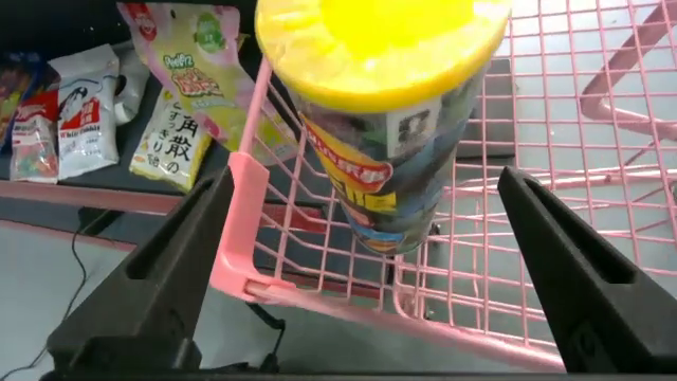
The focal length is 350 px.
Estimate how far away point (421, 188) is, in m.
0.147
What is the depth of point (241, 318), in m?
0.956
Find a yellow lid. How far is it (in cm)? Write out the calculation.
Pixel: (370, 56)
Opposite edges: (266, 56), (490, 56)
Size in pixels = 490 - 266 = 224 px
True size ≈ 5.5 cm
Distance = focal length · true size / size in pixels = 350 · 5.5 / 224 = 8.6 cm
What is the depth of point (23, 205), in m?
1.265
